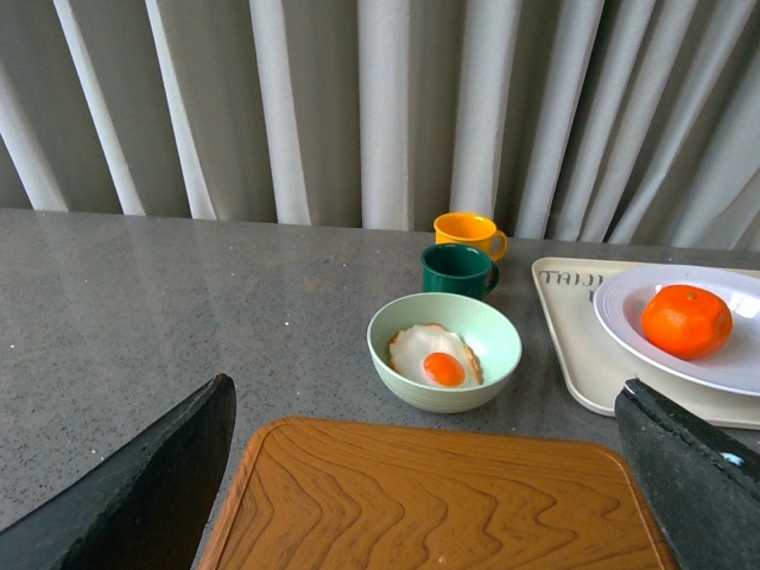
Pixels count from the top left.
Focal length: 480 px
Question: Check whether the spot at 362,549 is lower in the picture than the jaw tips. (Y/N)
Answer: Y.

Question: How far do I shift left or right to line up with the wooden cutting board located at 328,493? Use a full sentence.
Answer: Seen from the wrist camera, the wooden cutting board is offset from the fingertips by 4.3 cm left.

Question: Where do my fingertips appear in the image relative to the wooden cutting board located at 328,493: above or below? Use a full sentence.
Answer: In the image, the fingertips are above the wooden cutting board located at 328,493.

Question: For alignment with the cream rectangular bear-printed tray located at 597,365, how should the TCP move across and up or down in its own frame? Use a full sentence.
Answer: The in-plane displacement from the gripper axis to the cream rectangular bear-printed tray located at 597,365 amounts to 20.1 cm right and 21.7 cm down.

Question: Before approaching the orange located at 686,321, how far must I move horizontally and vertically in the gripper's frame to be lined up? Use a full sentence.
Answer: To center the orange located at 686,321 on the tool axis, the gripper moves 27.0 cm right and 16.6 cm down.

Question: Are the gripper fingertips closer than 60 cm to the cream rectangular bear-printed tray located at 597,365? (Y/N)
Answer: Y

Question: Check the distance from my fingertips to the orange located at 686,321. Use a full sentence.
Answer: Measured at the fingertips, my distance to the orange located at 686,321 is 42.0 cm.

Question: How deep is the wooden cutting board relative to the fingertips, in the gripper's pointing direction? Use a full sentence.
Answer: Projected onto the approach axis, the distance from the fingertips to the wooden cutting board comes to 13.1 cm.

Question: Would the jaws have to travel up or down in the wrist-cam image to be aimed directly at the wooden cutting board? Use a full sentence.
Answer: For the jaws to point directly at the wooden cutting board, the camera frame direction is down.

